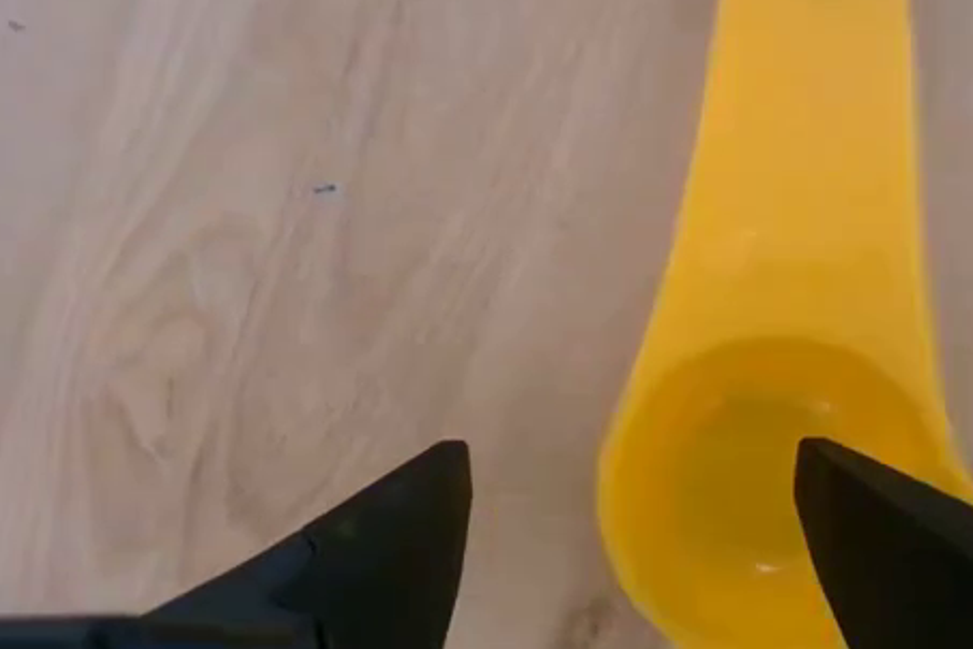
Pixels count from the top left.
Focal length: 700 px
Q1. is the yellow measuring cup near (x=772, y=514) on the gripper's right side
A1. Yep.

